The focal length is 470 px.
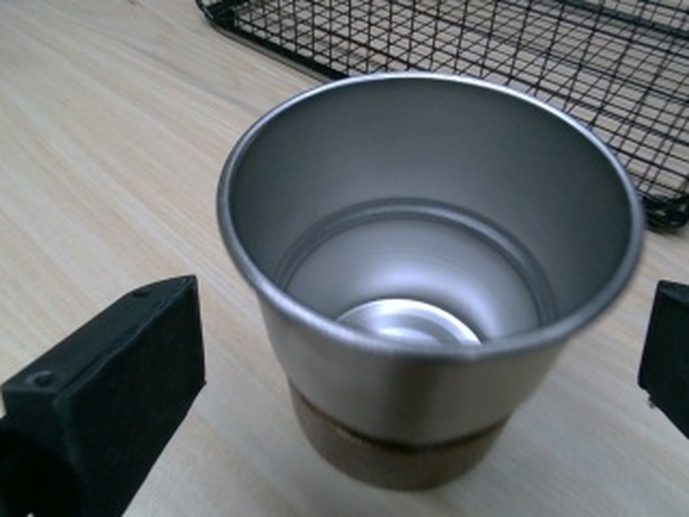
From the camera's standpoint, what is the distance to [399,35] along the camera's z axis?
30.4 centimetres

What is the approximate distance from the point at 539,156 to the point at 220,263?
0.409 ft

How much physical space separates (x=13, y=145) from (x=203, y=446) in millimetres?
191

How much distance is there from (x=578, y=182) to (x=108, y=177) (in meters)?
0.201

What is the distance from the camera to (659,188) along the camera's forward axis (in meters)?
0.209

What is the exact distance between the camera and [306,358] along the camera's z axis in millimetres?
85

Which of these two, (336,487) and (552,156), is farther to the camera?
(336,487)

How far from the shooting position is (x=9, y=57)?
0.297 metres

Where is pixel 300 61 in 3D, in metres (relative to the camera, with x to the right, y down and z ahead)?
(-0.026, -0.118, 0.282)

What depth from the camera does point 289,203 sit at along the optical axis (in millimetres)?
125

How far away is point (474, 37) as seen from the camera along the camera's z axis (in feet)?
1.018

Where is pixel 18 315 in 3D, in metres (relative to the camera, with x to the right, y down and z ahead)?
(-0.115, 0.020, 0.172)

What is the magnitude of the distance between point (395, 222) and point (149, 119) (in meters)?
0.171

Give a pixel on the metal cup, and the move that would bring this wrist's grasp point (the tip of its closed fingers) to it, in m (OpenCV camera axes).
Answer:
(425, 268), offset (0.010, -0.003, 0.040)

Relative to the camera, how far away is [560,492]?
128 millimetres

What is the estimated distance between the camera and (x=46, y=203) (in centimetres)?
21.1

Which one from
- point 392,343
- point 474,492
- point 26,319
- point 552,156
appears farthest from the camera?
point 26,319

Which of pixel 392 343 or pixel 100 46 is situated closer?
pixel 392 343
